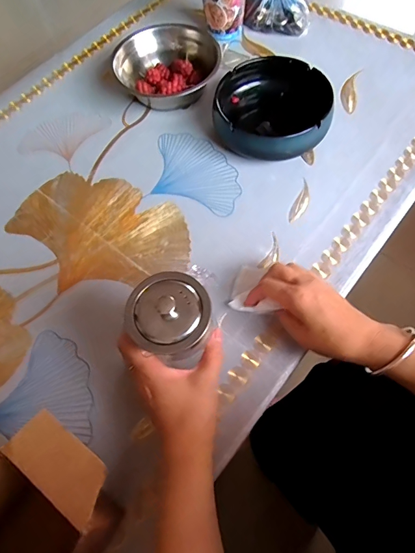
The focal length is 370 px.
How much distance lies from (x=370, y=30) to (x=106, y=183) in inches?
20.38

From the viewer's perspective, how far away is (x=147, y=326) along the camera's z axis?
32.8 cm

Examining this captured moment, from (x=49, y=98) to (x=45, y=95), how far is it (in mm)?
12

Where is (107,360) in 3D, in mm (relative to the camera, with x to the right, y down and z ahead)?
(-111, 93, 418)

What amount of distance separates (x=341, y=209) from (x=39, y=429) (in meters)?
0.416

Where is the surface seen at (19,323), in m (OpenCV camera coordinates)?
(-0.222, 0.056, 0.443)

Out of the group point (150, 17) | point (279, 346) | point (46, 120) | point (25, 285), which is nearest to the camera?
point (279, 346)

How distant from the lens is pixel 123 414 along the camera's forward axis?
15.51 inches

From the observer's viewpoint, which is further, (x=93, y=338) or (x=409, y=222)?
(x=409, y=222)

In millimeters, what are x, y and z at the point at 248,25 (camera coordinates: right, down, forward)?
(71, -440, 655)

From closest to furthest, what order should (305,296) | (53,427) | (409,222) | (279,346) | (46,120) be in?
(53,427) < (305,296) < (279,346) < (46,120) < (409,222)

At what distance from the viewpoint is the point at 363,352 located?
0.345m

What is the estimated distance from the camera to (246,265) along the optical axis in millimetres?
458

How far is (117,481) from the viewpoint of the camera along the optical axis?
1.195ft

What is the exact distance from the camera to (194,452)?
313 mm

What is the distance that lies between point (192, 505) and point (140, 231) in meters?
0.318

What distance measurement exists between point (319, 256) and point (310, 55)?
403mm

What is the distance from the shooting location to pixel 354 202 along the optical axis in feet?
1.605

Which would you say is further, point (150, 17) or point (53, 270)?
point (150, 17)

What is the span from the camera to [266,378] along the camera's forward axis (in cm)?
39.8

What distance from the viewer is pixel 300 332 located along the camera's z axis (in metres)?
0.376

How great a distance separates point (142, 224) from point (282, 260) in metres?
0.188

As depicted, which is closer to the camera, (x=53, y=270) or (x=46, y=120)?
(x=53, y=270)
